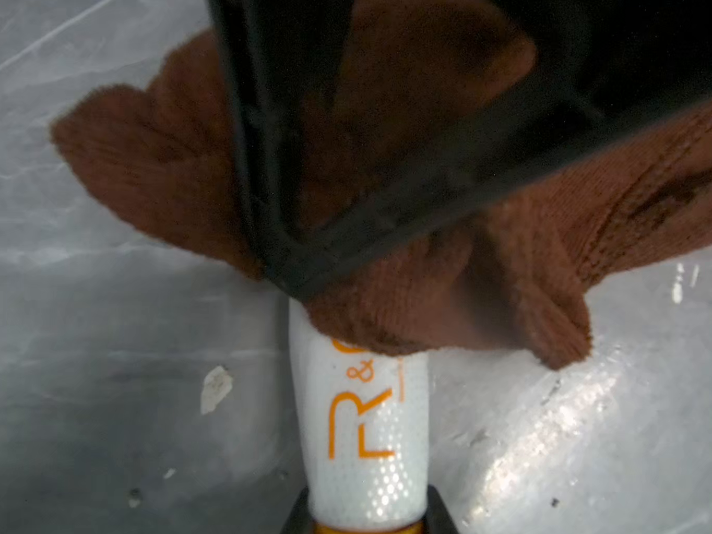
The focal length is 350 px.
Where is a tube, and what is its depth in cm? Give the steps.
Location: (362, 393)
Endpoints: (303, 460), (428, 455)
Size in the image = sqrt((428 - 303)**2 + (460 - 455)**2) = 125 px
Physical size ~ 3.1 cm
Distance = focal length * physical size / size in the image = 350 * 3.1 / 125 = 8.7 cm
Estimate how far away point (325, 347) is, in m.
0.086
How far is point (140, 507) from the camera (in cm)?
10.3
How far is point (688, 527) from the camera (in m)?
0.102
